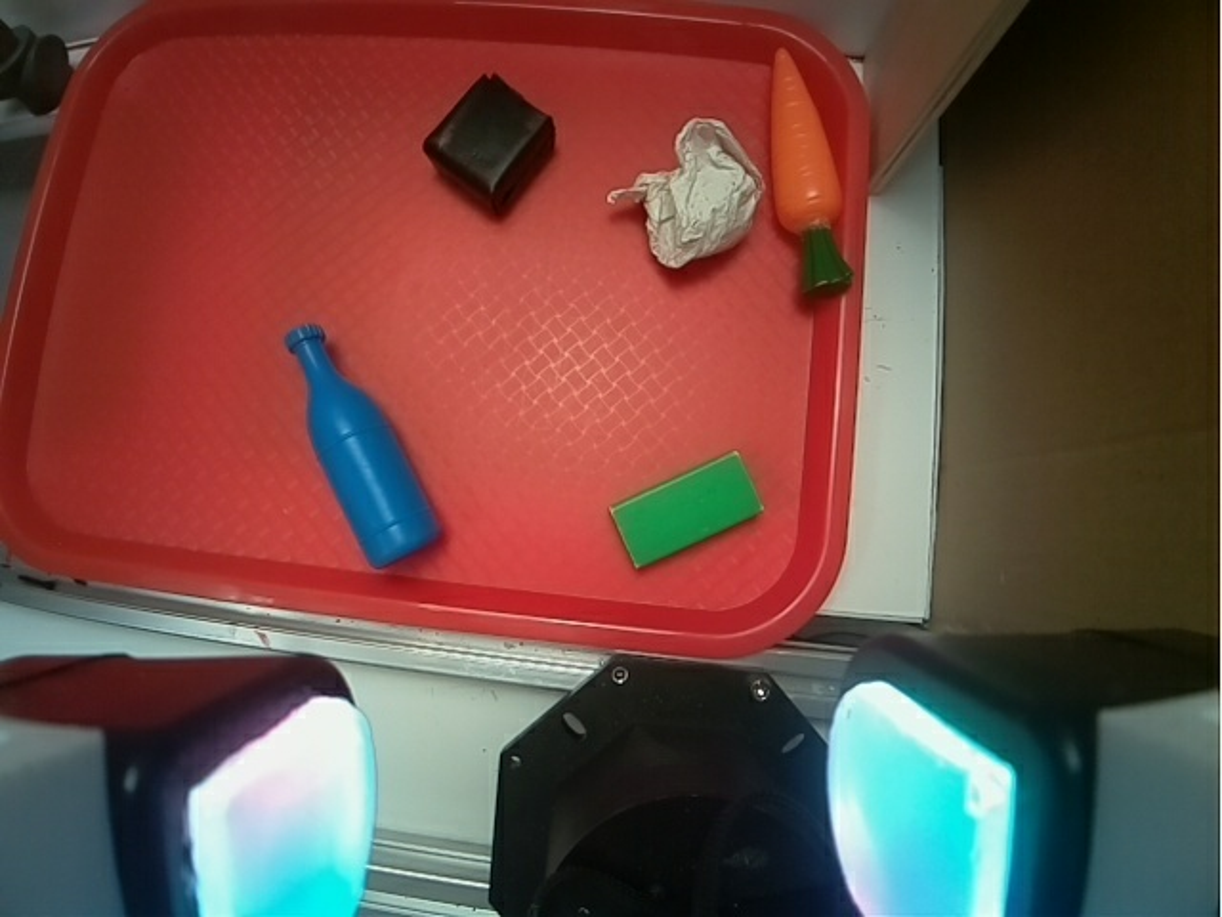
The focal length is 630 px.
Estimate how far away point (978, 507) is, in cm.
25.9
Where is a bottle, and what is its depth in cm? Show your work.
Location: (363, 459)
Edge pixels: (298, 329), (410, 554)
Size in pixels = √((410 − 298)² + (554 − 329)²) = 251 px
True size ≈ 11.2 cm
Distance = focal length × true size / size in pixels = 630 × 11.2 / 251 = 28.1 cm
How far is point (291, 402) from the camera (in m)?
0.30
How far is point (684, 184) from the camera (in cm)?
26.9
